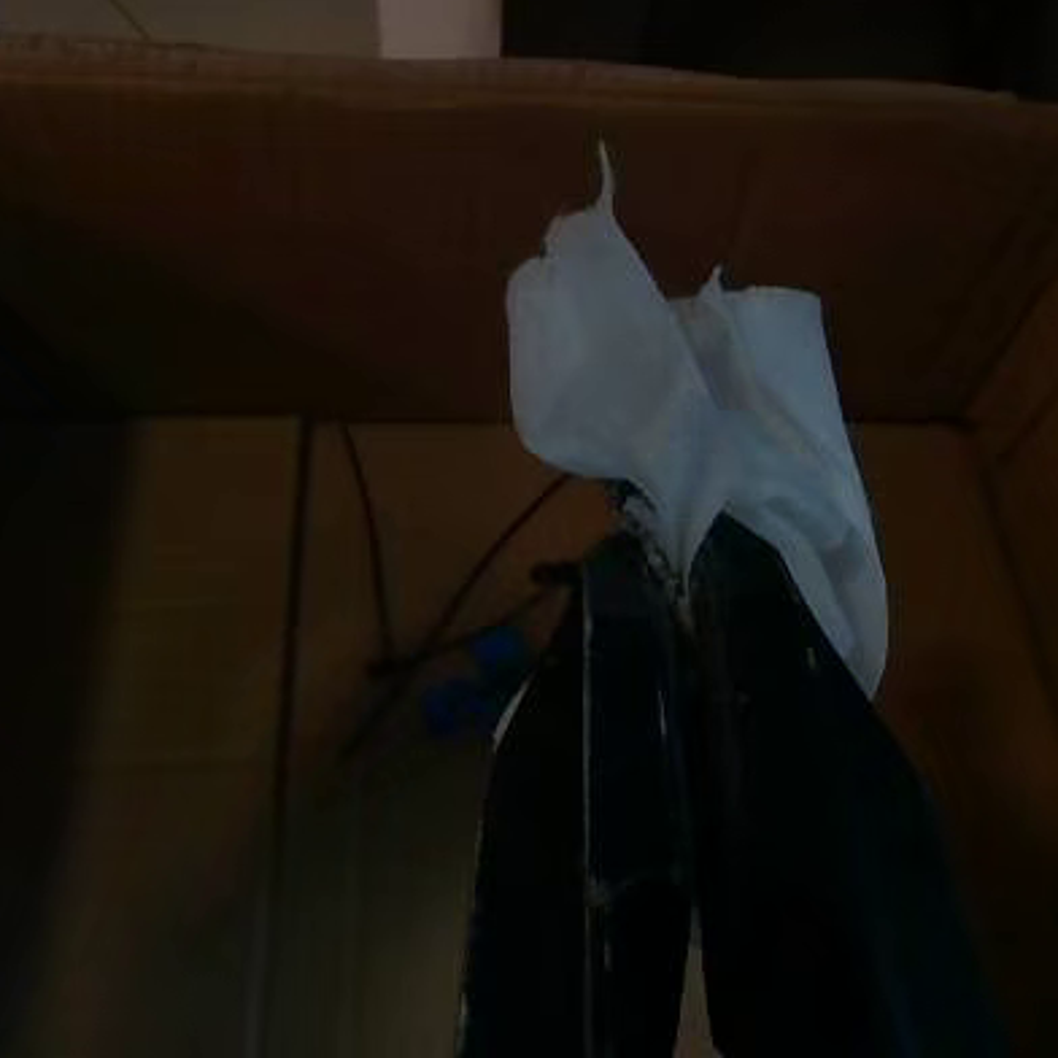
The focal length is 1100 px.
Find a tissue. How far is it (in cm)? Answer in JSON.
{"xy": [692, 425], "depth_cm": 11.3}
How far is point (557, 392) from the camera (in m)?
0.121
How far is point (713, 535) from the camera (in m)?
0.098
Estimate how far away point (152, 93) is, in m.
0.289
